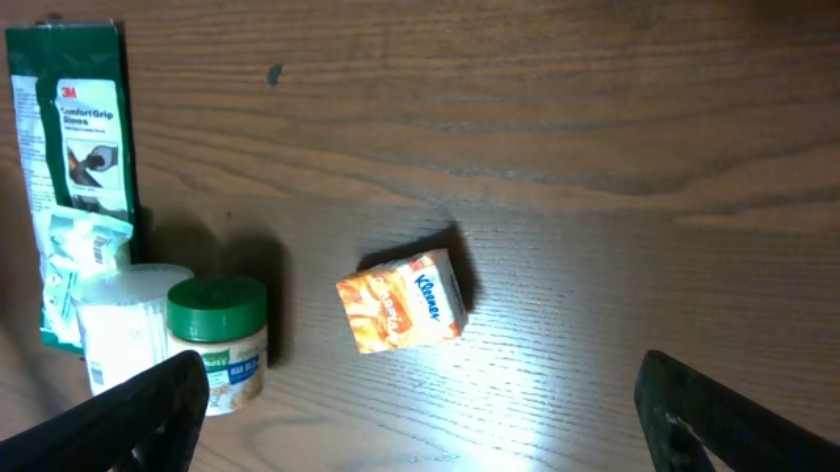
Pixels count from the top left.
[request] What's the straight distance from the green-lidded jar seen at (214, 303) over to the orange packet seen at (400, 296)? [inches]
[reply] It comes to 5.1 inches.
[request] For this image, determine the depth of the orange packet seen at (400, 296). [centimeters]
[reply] Depth: 25.6 centimeters.
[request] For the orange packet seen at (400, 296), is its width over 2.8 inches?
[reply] no
